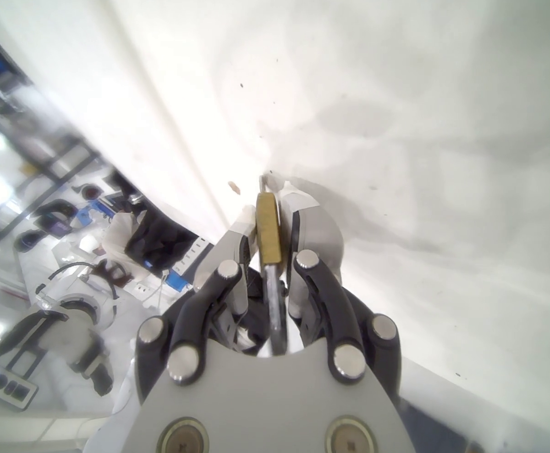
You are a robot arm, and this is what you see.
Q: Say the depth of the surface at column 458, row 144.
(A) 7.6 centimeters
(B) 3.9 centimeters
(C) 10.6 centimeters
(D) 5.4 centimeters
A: D
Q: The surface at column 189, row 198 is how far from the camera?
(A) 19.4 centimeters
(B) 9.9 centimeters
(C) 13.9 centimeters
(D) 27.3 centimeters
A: D
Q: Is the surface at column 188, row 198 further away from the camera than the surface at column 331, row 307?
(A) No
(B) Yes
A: B
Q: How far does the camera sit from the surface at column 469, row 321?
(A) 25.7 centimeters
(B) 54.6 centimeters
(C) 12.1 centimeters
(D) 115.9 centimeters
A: C
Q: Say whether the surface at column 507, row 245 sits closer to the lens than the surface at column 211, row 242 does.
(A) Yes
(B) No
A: A
